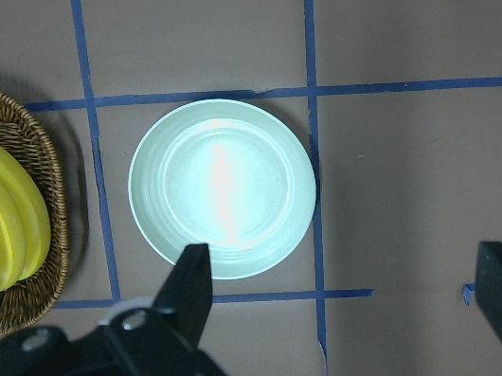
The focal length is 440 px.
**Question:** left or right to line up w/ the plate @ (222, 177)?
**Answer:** Left.

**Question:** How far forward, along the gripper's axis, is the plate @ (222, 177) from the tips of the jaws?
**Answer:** About 31.7cm.

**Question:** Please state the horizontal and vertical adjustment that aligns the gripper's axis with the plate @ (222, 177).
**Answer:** Left 11.5cm / down 6.1cm.

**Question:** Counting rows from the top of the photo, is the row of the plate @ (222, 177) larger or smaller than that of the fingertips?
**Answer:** Smaller.

